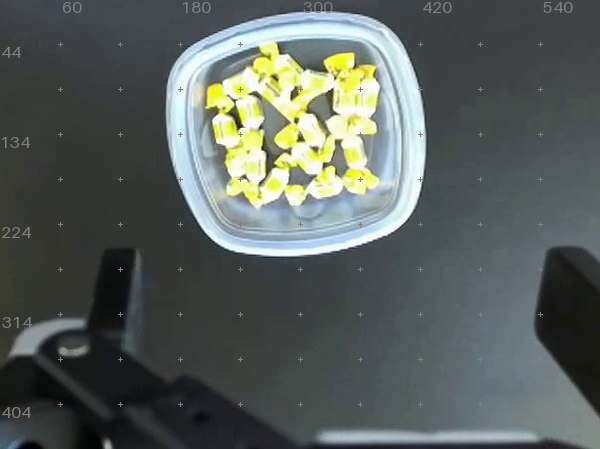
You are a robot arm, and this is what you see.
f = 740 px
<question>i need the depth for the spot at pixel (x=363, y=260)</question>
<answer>618 millimetres</answer>
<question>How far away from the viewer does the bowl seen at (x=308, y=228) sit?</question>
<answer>601 millimetres</answer>
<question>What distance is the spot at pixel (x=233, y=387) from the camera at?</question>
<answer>677 millimetres</answer>
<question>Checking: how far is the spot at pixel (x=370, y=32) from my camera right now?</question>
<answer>520 millimetres</answer>
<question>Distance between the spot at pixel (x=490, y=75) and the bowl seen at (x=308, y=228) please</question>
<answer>177 millimetres</answer>
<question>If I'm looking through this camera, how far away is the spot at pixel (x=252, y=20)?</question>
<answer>535 millimetres</answer>
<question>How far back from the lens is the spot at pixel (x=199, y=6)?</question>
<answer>535 millimetres</answer>
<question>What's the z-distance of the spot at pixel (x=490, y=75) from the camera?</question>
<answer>550 millimetres</answer>
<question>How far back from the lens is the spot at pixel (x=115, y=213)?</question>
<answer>609 millimetres</answer>
